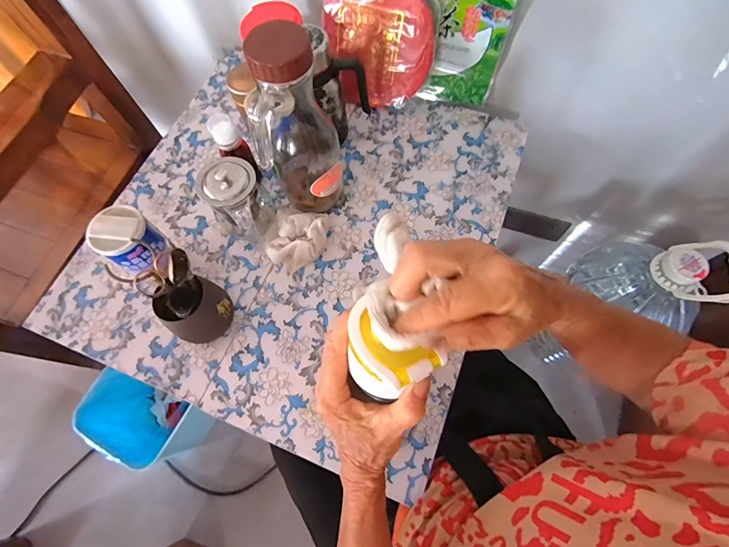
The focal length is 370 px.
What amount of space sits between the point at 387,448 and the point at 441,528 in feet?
0.494

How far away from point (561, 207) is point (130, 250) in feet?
2.772

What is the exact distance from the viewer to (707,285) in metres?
0.601

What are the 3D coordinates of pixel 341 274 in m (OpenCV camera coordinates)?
(-0.033, 0.002, 0.534)

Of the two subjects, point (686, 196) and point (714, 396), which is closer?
point (714, 396)

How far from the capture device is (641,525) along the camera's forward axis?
0.222 meters

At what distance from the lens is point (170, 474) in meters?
0.952

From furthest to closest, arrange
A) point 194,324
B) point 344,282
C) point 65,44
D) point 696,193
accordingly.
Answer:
point 696,193
point 65,44
point 344,282
point 194,324

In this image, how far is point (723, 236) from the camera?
727 millimetres

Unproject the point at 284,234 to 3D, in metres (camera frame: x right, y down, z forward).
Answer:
(-0.114, -0.056, 0.530)

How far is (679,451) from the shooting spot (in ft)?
0.863

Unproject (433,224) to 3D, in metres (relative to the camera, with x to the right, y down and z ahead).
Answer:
(0.104, -0.073, 0.554)

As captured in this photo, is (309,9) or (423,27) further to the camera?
(309,9)

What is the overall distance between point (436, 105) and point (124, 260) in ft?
1.764

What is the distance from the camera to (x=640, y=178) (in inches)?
27.82

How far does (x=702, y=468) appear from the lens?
0.248 meters

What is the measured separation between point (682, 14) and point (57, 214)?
1102 millimetres

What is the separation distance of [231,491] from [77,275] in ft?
2.207

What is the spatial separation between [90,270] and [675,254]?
0.921 m

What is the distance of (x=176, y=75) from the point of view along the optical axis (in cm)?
85.7

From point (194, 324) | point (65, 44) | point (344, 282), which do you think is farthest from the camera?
point (65, 44)

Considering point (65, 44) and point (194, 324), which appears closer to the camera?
point (194, 324)

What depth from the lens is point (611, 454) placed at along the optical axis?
1.030 ft
